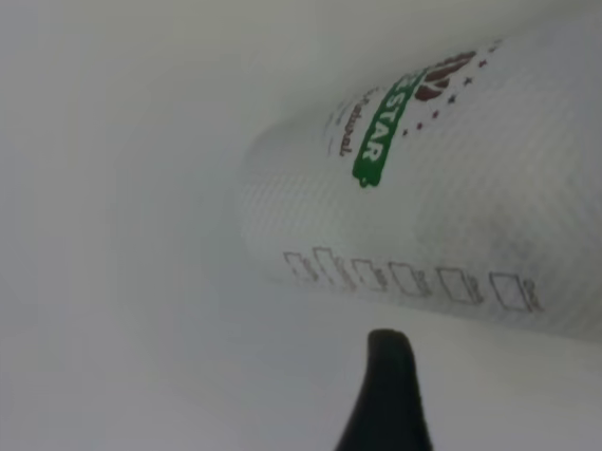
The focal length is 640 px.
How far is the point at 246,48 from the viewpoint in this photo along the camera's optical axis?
28.0 cm

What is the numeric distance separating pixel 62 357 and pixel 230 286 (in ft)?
0.440

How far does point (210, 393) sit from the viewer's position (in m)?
0.325

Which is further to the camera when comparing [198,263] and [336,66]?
[198,263]

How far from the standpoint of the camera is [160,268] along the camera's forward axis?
1.078ft

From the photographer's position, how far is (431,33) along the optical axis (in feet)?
0.781

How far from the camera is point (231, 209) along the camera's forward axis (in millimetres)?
299

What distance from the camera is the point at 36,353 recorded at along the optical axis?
1.278 feet

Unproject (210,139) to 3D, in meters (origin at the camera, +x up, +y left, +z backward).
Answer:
(0.039, 0.041, -0.298)

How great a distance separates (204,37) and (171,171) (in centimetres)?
6.5

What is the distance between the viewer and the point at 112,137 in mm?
329

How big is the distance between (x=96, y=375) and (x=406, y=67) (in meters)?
0.243

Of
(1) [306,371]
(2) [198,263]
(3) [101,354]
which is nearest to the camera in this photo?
(1) [306,371]

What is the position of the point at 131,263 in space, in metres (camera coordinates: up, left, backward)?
(-0.020, 0.088, -0.338)

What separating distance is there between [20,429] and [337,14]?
1.058 feet

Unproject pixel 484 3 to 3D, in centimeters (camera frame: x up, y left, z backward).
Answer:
(7.8, -6.4, -22.7)

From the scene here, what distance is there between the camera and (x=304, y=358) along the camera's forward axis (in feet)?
0.960

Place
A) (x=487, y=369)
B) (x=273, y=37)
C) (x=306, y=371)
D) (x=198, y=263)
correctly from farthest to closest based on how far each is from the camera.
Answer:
1. (x=198, y=263)
2. (x=306, y=371)
3. (x=273, y=37)
4. (x=487, y=369)

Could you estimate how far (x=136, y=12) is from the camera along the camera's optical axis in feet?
1.008

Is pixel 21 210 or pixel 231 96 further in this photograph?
pixel 21 210

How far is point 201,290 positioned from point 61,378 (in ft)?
0.410

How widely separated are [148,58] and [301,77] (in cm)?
8.4

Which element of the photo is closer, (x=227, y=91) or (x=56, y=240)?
(x=227, y=91)
